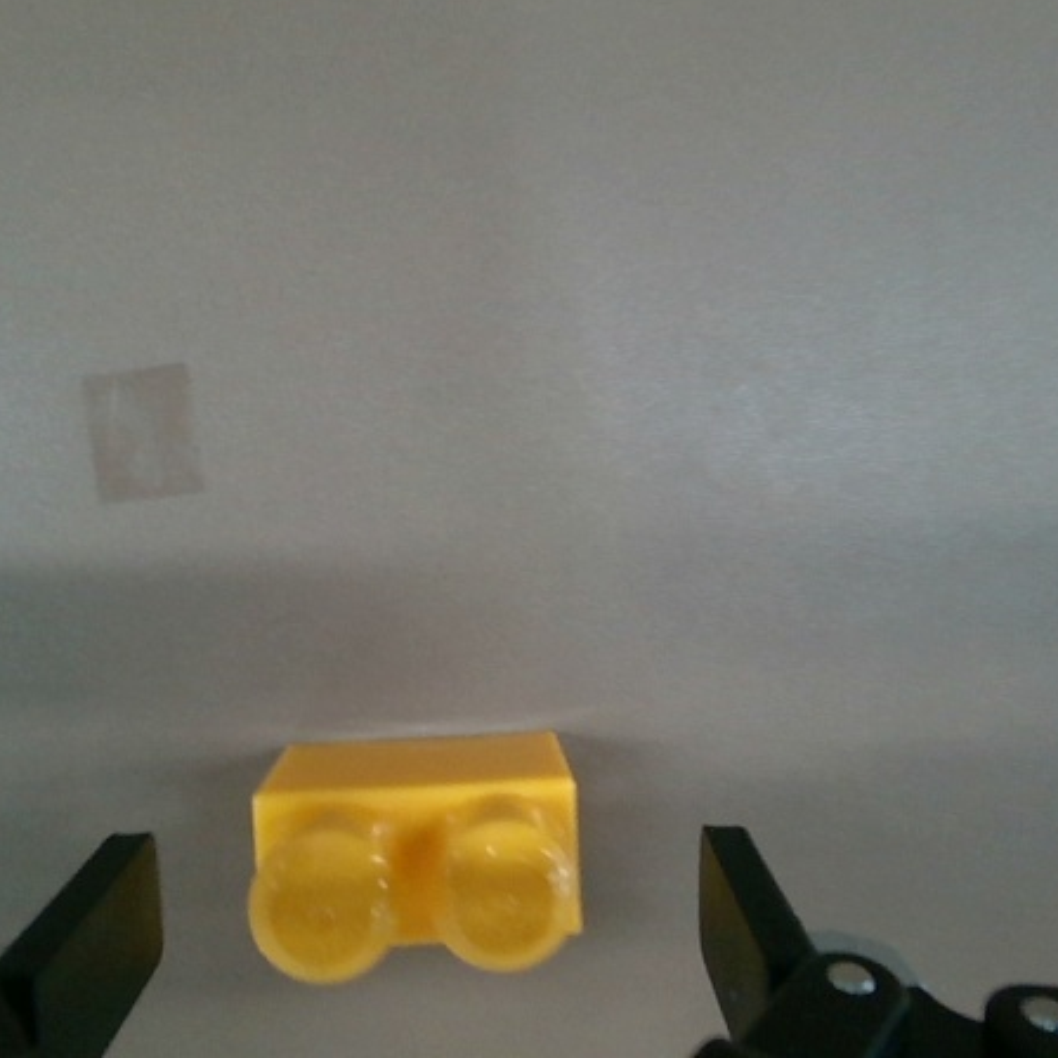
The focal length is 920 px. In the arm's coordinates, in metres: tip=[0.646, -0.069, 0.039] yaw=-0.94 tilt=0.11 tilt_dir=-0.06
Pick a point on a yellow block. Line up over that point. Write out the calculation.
Yellow block: pixel (397, 839)
Going straight down, the gripper lands at: (433, 834)
Offset right in the picture ≈ -0.007 m
Offset up in the picture ≈ -0.002 m
Picture right, in the arm's axes = (cos(yaw), sin(yaw)) = (cos(-0.94), sin(-0.94)) = (0.590, -0.808)
Picture up, in the arm's axes = (-sin(yaw), cos(yaw)) = (0.808, 0.590)
Move = offset right · picture right + offset up · picture up = -0.007 · (0.590, -0.808) + (-0.002) · (0.808, 0.590) = (-0.006, 0.004) m
Target = tip + move = (0.646, -0.069) + (-0.006, 0.004) = (0.640, -0.065) m
Distance to move = √((-0.006)² + 0.004²) = 0.007 m
Lined up already (within 0.02 m)? 0.007 < 0.02, so yes
